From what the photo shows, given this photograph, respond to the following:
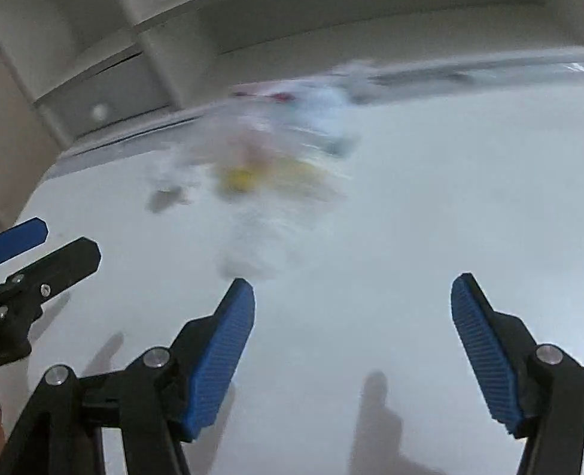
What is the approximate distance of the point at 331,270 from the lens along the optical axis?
217 millimetres

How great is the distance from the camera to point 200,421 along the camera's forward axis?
7.1 centimetres

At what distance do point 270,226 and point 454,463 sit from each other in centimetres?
18.7

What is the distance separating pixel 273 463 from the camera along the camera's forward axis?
0.162 metres

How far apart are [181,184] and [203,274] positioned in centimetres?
11.0

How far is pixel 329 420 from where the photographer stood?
0.545 feet

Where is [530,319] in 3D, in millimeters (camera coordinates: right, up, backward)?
(117, -45, -154)

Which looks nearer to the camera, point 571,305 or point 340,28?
point 571,305

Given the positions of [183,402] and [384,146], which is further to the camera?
[384,146]

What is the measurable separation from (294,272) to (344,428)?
0.099 metres

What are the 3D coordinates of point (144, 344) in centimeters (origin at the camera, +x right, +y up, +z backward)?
(-10.3, -7.4, -23.2)

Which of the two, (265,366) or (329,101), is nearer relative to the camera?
(265,366)

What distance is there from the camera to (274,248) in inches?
9.55

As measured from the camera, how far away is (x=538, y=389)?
0.199ft

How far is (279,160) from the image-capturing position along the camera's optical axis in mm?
253

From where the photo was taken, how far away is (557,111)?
22.2cm

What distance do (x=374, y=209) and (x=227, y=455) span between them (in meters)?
0.174

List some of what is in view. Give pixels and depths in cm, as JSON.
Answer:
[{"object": "desk", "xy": [532, 188], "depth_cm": 19.5}]
